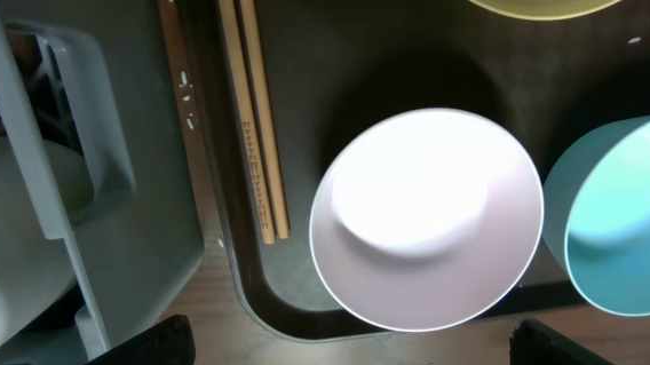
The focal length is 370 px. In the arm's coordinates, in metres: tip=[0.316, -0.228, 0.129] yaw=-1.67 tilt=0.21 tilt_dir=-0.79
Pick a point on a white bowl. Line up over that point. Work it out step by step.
White bowl: pixel (426, 217)
Spot straight below the gripper: (326, 215)
Gap right in the image ~ 0.064 m
Gap up in the image ~ -0.014 m
Image right, in the arm's axes = (cos(yaw), sin(yaw)) = (cos(-1.67), sin(-1.67)) = (-0.099, -0.995)
Image up, in the arm's axes = (-sin(yaw), cos(yaw)) = (0.995, -0.099)
Move = gap right * image right + gap up * image up = 0.064 * (-0.099, -0.995) + (-0.014) * (0.995, -0.099) = (-0.020, -0.062) m
Target = tip + move = (0.316, -0.228) + (-0.020, -0.062) = (0.296, -0.290) m
Length of the move = sqrt((-0.020)**2 + (-0.062)**2) = 0.065 m
Lined up already (within 0.02 m)? 0.065 >= 0.02, so no
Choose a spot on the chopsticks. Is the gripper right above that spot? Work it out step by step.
Chopsticks: pixel (255, 125)
Spot straight below the gripper: (326, 215)
Gap right in the image ~ -0.036 m
Gap up in the image ~ 0.043 m
Image right, in the arm's axes = (cos(yaw), sin(yaw)) = (cos(-1.67), sin(-1.67)) = (-0.099, -0.995)
Image up, in the arm's axes = (-sin(yaw), cos(yaw)) = (0.995, -0.099)
Move = gap right * image right + gap up * image up = -0.036 * (-0.099, -0.995) + 0.043 * (0.995, -0.099) = (0.046, 0.032) m
Target = tip + move = (0.316, -0.228) + (0.046, 0.032) = (0.362, -0.196) m
Length of the move = sqrt(0.046**2 + 0.032**2) = 0.056 m
Lined up (within 0.02 m)? 0.056 >= 0.02, so no
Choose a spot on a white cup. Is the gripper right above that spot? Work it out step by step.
White cup: pixel (20, 239)
Spot straight below the gripper: (326, 215)
Gap right in the image ~ -0.114 m
Gap up in the image ~ 0.009 m (measured parallel to the ground, though from here the point appears below the landing spot)
Image right, in the arm's axes = (cos(yaw), sin(yaw)) = (cos(-1.67), sin(-1.67)) = (-0.099, -0.995)
Image up, in the arm's axes = (-sin(yaw), cos(yaw)) = (0.995, -0.099)
Move = gap right * image right + gap up * image up = -0.114 * (-0.099, -0.995) + 0.009 * (0.995, -0.099) = (0.020, 0.113) m
Target = tip + move = (0.316, -0.228) + (0.020, 0.113) = (0.336, -0.115) m
Length of the move = sqrt(0.020**2 + 0.113**2) = 0.115 m
Lined up (within 0.02 m)? 0.115 >= 0.02, so no
